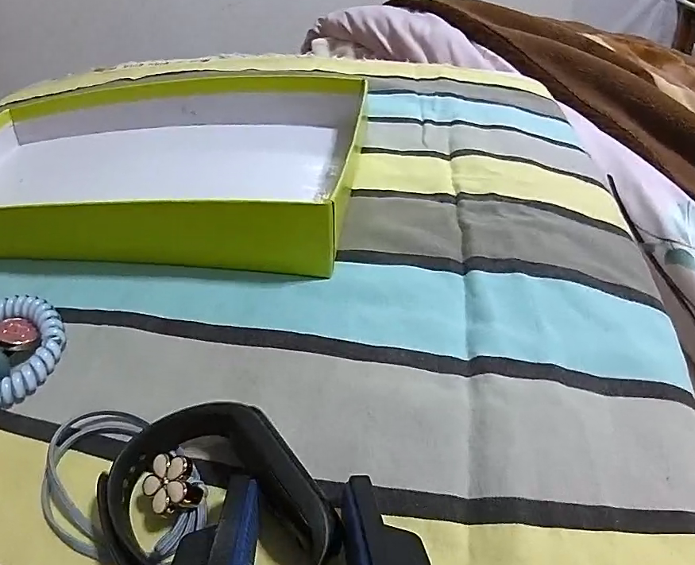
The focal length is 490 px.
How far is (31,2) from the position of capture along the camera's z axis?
0.924m

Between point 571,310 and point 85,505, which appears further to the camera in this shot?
point 571,310

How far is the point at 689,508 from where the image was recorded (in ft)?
0.381

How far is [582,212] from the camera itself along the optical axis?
0.761 ft

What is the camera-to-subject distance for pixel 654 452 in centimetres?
13.2

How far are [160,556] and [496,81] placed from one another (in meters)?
0.424

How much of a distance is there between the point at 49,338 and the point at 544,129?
326 mm

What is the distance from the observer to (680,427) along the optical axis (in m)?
0.140

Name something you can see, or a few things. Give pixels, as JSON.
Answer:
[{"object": "black band", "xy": [220, 496]}]

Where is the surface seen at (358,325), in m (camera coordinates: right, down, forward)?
(0.004, 0.015, 0.171)

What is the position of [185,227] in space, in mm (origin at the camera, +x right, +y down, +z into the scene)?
(-60, -22, 178)

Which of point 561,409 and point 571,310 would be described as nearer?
point 561,409

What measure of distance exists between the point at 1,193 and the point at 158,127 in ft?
0.372

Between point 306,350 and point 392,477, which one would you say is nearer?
point 392,477

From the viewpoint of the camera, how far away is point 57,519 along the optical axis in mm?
109

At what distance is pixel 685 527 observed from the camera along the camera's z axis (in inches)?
4.38

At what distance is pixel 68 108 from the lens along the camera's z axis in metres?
0.302

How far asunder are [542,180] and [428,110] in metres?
0.110
